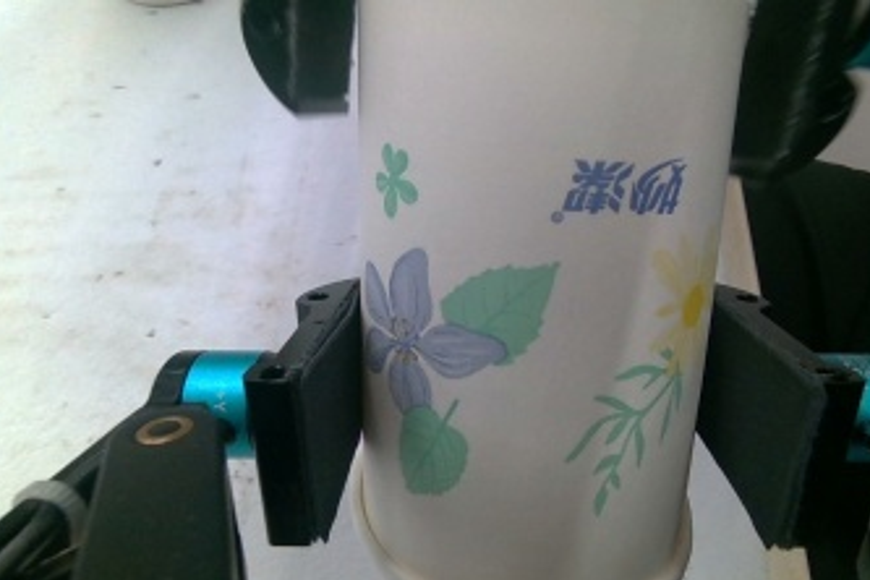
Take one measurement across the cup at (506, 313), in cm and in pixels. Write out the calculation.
True size ≈ 4.6 cm
Endpoints: (361, 313), (709, 313)
Apparent size = 709 - 361 = 348 px
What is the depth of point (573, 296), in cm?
6.4
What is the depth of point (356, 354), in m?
0.08
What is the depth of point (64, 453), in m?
0.17
